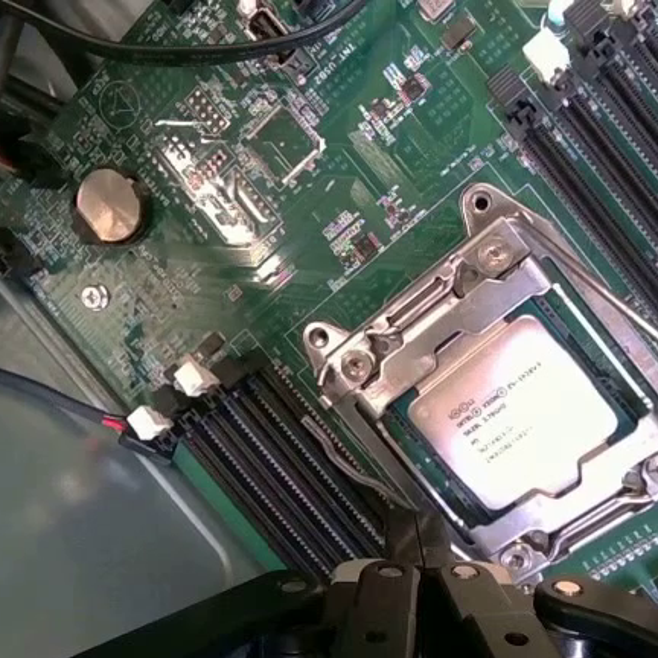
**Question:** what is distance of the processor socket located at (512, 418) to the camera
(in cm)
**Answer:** About 15.3 cm

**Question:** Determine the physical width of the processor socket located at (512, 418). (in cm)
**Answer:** About 4.1 cm

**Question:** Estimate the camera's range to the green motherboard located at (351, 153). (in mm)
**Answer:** About 155 mm

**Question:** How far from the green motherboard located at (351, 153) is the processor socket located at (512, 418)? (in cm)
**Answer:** About 8.0 cm

